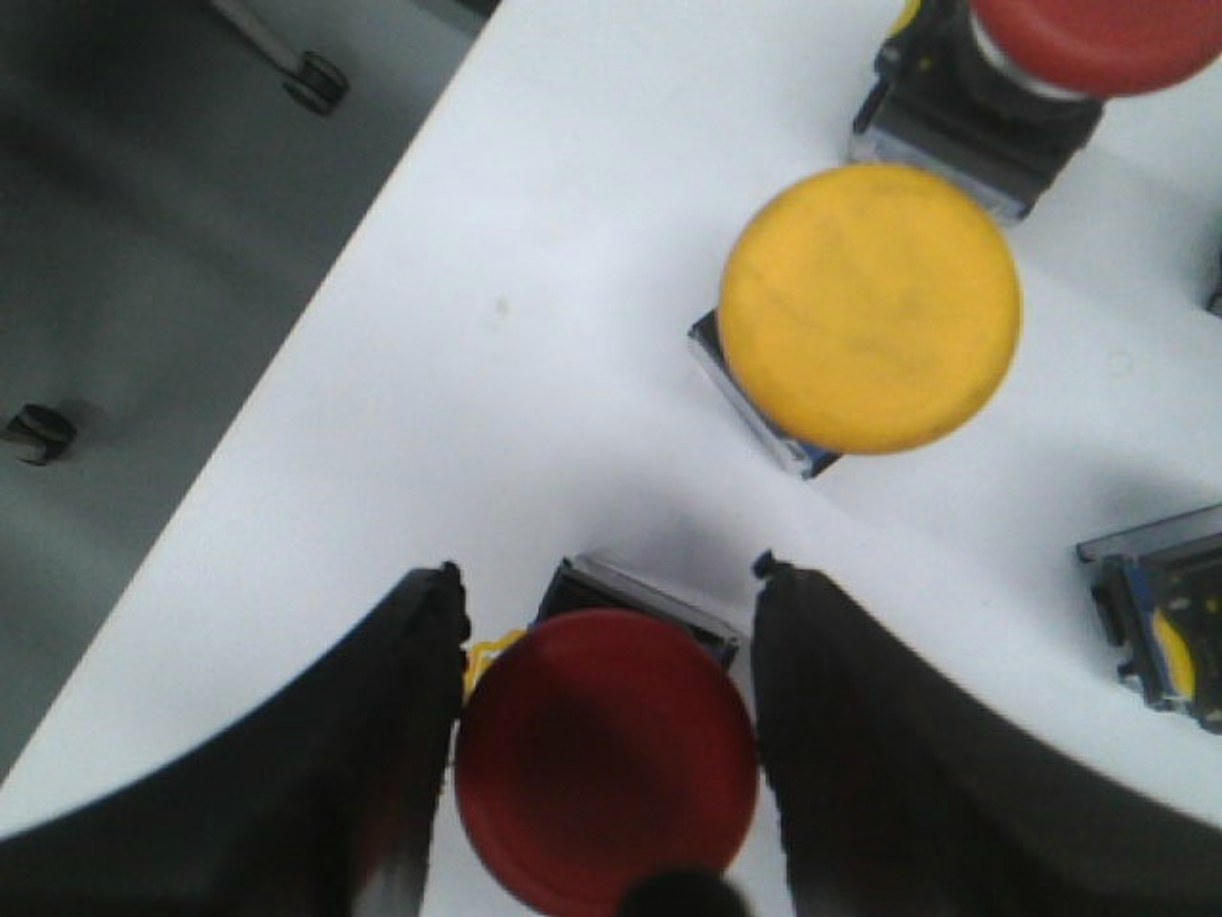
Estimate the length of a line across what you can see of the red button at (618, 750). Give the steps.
True span: about 3.7 cm
Opposite edges: (460, 816), (741, 699)
Span in pixels = sqrt((741 - 460)^2 + (816 - 699)^2) = 304 px
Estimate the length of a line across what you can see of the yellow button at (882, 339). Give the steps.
True span: about 3.7 cm
Opposite edges: (778, 198), (952, 433)
Span in pixels = sqrt((952 - 778)^2 + (433 - 198)^2) = 292 px
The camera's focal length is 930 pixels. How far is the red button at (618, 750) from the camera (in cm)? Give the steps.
Distance = focal length * true span / span in pixels = 930 * 3.7 / 304 = 11.3 cm
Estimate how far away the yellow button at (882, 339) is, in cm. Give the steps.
Distance = focal length * true span / span in pixels = 930 * 3.7 / 292 = 11.8 cm
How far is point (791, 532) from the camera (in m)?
0.19
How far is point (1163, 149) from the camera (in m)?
0.19
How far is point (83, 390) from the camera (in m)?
0.96
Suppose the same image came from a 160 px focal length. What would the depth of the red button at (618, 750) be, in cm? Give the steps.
Distance = focal length * true span / span in pixels = 160 * 3.7 / 304 = 1.9 cm
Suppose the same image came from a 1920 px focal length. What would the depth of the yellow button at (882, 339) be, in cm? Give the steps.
Distance = focal length * true span / span in pixels = 1920 * 3.7 / 292 = 24.3 cm
